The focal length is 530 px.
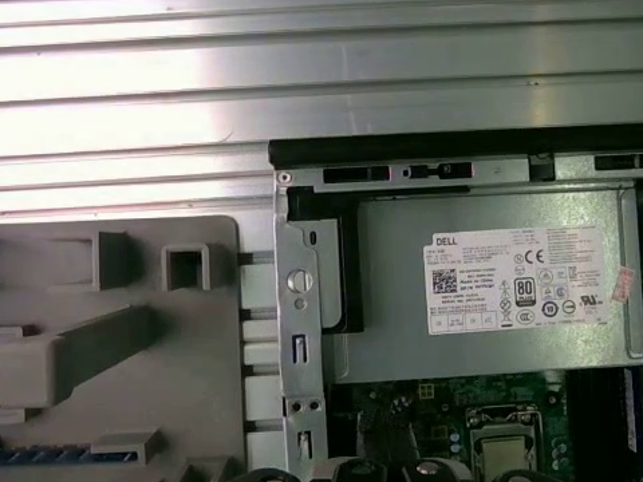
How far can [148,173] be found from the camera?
38.5 cm

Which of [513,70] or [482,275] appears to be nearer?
[482,275]

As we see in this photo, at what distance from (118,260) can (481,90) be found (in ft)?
0.927

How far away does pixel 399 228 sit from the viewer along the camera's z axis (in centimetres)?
22.3

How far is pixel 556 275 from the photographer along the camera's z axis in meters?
0.221

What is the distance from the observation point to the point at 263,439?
382 millimetres

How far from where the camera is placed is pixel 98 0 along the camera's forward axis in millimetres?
387

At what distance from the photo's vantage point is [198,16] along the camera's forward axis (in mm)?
384

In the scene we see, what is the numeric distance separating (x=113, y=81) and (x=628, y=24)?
381mm

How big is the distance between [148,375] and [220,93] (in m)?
0.206

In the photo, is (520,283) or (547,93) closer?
(520,283)

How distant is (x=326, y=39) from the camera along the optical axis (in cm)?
38.1

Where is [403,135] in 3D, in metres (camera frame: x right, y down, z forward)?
(0.033, -0.042, 0.211)

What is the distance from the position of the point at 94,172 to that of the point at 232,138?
10.2 centimetres

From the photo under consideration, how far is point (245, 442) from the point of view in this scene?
0.381 metres

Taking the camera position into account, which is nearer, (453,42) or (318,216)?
(318,216)

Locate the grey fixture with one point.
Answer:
(212, 351)

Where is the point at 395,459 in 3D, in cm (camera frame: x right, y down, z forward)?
(1.8, 5.3, 13.0)
